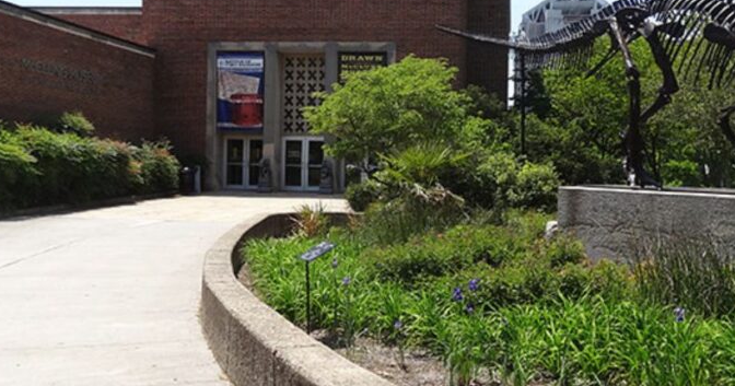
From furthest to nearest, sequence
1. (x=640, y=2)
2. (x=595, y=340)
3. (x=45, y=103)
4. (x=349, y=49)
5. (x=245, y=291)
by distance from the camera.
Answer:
(x=349, y=49) → (x=45, y=103) → (x=640, y=2) → (x=245, y=291) → (x=595, y=340)

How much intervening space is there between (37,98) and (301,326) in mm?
20102

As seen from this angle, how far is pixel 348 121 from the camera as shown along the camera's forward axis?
18.7 metres

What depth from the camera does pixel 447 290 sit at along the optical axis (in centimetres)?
587

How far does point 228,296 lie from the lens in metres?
5.66

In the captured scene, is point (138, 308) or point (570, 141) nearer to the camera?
point (138, 308)

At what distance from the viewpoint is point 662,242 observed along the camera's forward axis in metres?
6.53

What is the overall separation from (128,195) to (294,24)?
983cm

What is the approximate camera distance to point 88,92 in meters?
26.3

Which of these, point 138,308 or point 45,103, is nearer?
point 138,308

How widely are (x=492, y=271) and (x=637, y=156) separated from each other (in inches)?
162

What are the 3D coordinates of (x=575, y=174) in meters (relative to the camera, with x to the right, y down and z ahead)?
(5.13, -0.45, 19.37)

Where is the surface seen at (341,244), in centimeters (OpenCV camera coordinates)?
(-29, 59, 936)

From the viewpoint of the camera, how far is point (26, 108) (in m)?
22.8

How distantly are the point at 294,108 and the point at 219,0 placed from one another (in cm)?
508

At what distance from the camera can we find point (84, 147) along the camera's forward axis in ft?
70.0

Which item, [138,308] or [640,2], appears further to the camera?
[640,2]

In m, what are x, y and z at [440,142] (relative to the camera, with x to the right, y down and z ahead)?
(1.49, -1.03, 16.30)

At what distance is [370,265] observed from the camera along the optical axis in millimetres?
7136

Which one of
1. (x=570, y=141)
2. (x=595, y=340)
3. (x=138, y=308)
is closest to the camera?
(x=595, y=340)

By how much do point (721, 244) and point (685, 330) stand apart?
3.38 meters

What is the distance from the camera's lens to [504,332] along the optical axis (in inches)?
175

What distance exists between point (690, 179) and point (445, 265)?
2767cm
